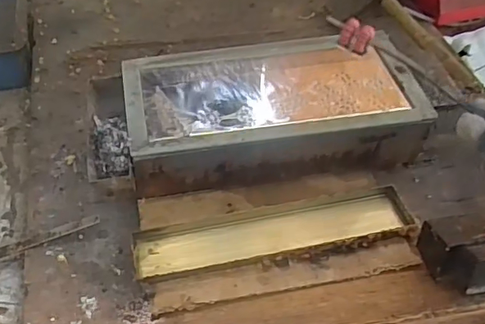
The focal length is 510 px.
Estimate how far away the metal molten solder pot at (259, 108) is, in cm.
61.2
